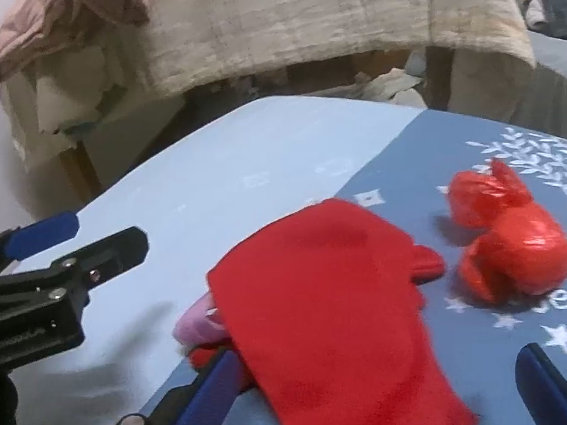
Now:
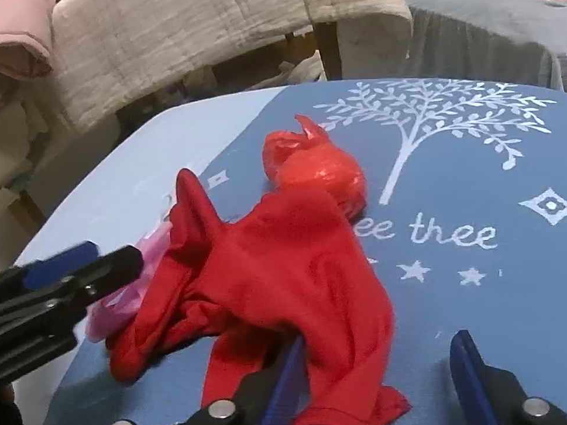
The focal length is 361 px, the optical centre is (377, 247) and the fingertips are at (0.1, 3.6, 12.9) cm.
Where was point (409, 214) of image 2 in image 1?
out of view
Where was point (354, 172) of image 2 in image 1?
out of view
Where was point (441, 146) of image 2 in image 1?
out of view
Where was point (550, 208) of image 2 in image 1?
out of view
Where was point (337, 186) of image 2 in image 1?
[558, 258]
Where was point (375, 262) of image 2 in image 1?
out of view
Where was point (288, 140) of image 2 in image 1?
[492, 186]
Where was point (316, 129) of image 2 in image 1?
[519, 183]
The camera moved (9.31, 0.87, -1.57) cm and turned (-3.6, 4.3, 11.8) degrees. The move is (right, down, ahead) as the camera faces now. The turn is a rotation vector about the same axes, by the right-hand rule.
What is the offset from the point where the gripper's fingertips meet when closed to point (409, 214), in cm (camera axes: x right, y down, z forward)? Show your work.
Match in image 1: out of view, so can't triangulate
Depth by eye ≈ 19.6 cm
Right of the camera = (x − centre x) × depth ÷ focal length = (409 − 377) × 19.6 ÷ 361 = 1.7 cm
Down from the camera = (y − centre y) × depth ÷ focal length = (214 − 247) × 19.6 ÷ 361 = -1.8 cm
From the fingertips = (right, down, depth) − fingertips = (1.7, -1.8, 19.6) − (0.1, 3.6, 12.9) = (1.6, -5.4, 6.7) cm
Between the fingers? no
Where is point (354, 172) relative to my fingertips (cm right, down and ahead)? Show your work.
Match in image 1: out of view, so can't triangulate
Depth by eye ≈ 18.4 cm
Right of the camera = (x − centre x) × depth ÷ focal length = (354 − 377) × 18.4 ÷ 361 = -1.2 cm
Down from the camera = (y − centre y) × depth ÷ focal length = (172 − 247) × 18.4 ÷ 361 = -3.8 cm
From the fingertips = (right, down, depth) − fingertips = (-1.2, -3.8, 18.4) − (0.1, 3.6, 12.9) = (-1.3, -7.4, 5.5) cm
Between the fingers? no
